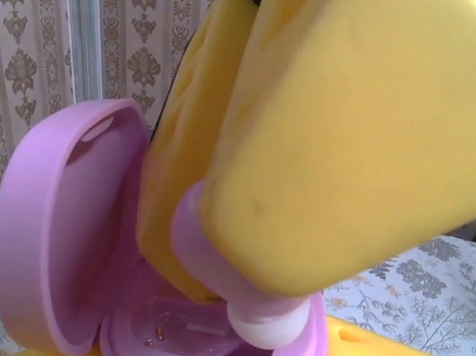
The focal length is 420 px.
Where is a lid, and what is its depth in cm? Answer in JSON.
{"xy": [64, 252], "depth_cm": 7.6}
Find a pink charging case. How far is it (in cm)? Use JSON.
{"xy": [74, 282], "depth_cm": 7.8}
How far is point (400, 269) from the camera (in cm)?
54.3
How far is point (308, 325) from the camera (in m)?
0.07
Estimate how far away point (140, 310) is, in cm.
7.6
